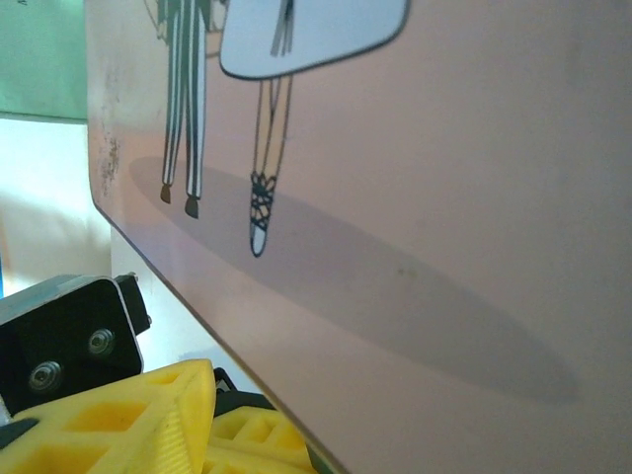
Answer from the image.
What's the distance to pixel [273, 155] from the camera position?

about 5.4 centimeters

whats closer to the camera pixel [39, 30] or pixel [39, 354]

pixel [39, 354]

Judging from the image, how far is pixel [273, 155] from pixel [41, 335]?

about 10.1 centimeters

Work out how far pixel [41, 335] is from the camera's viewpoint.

about 11.1 centimeters

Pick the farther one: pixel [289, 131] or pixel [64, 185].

pixel [64, 185]

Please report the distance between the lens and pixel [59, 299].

about 11.6 centimeters

